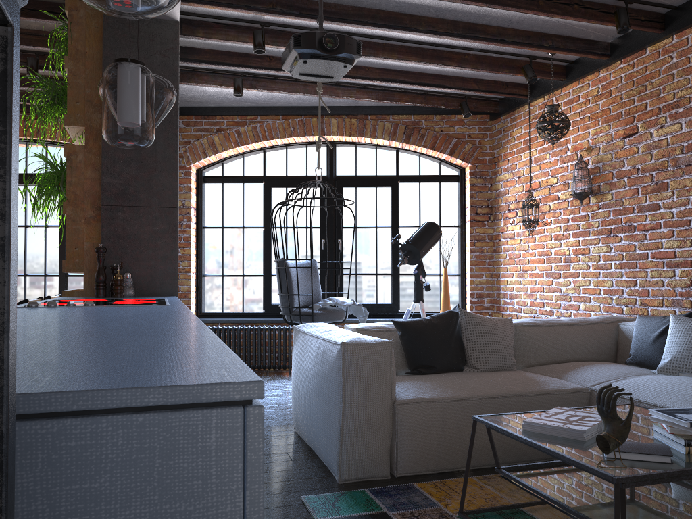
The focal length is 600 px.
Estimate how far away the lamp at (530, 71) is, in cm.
483.3
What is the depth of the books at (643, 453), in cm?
179.8
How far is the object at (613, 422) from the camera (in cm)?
170.4
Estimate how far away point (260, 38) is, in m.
4.147
